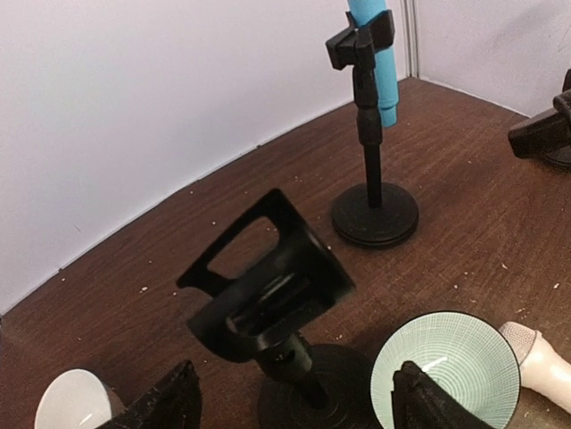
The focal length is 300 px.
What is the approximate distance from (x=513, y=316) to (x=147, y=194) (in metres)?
0.584

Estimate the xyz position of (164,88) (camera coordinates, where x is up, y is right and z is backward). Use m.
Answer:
(0.226, -0.216, -0.440)

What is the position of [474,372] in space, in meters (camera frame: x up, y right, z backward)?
(-0.120, 0.146, -0.192)

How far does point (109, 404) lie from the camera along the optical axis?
0.196m

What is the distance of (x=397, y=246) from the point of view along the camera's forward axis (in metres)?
0.330

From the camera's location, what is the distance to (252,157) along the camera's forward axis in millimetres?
540

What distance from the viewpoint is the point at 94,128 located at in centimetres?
40.3

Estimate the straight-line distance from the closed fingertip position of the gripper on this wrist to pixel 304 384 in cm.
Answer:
8.6

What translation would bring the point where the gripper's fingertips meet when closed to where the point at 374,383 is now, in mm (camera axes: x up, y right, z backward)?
(-58, 55, -90)

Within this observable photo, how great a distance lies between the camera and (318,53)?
0.557 m

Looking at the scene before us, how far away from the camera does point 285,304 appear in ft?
0.273

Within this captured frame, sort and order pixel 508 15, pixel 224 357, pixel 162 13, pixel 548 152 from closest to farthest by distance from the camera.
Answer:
pixel 224 357 < pixel 548 152 < pixel 162 13 < pixel 508 15

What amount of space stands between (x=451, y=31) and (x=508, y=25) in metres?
0.155

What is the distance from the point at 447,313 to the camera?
0.202m

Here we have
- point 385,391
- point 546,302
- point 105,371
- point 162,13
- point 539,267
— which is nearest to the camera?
point 385,391

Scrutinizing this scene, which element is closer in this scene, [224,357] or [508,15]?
[224,357]

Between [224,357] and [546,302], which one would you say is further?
[546,302]

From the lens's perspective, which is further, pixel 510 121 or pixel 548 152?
pixel 510 121

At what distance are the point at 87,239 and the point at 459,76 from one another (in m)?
0.908

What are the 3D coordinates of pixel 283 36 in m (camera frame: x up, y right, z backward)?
(0.358, -0.019, -0.500)

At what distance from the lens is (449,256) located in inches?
11.95

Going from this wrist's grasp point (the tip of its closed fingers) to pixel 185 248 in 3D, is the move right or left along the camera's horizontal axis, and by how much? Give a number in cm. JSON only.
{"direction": "left", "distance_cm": 15.5}

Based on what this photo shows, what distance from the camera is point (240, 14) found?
1.435 feet

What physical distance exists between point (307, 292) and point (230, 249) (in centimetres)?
31.5

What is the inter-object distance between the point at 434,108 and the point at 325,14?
29.8 centimetres

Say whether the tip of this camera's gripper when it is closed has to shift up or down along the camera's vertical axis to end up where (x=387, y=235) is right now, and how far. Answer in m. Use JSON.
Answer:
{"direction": "up", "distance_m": 0.040}

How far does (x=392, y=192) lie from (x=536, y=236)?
199mm
